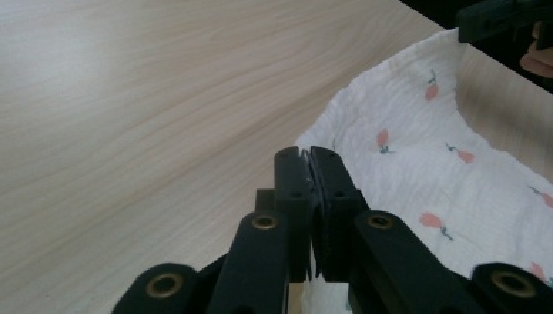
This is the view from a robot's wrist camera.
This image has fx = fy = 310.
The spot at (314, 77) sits 0.292 metres from the camera.
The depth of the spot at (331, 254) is 0.078 metres.
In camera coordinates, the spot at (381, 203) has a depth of 0.219 metres.
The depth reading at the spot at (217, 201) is 0.182 metres.
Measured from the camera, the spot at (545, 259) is 0.226 metres away.
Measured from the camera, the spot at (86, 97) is 0.200 metres away.
